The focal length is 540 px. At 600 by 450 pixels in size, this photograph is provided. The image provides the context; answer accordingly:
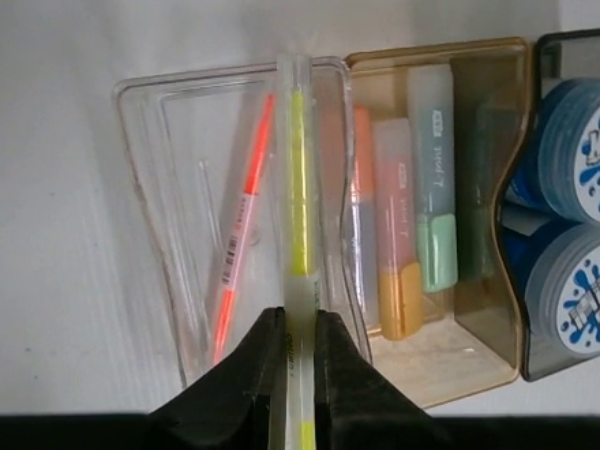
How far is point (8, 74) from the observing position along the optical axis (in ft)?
0.738

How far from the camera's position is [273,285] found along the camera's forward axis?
0.906 ft

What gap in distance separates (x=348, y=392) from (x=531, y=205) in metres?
0.204

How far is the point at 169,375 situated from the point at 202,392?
7.94 inches

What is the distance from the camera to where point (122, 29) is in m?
0.231

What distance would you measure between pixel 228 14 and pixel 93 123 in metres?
0.075

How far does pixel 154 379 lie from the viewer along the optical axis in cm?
27.4

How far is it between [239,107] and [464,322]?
16.7 centimetres

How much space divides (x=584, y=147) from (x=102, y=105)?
204mm

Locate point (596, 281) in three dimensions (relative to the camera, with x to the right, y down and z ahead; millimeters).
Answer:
(137, 26, 237)

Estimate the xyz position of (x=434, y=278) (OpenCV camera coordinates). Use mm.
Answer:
(71, 29, 279)

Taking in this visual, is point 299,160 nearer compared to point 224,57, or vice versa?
point 299,160

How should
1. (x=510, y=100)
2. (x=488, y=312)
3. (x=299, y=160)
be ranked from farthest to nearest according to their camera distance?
(x=488, y=312) → (x=510, y=100) → (x=299, y=160)

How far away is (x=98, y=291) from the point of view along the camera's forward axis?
10.06 inches

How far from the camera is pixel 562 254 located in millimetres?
237

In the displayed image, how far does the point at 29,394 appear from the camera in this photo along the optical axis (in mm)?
259

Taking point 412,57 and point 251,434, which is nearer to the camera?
point 251,434

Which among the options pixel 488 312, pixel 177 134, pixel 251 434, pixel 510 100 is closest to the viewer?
pixel 251 434

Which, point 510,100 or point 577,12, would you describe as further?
point 577,12

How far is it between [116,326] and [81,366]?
0.027 meters

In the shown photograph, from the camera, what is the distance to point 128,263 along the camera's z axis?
0.256 meters

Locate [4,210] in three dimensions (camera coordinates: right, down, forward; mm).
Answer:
(-127, -6, 237)

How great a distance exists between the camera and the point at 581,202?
222mm
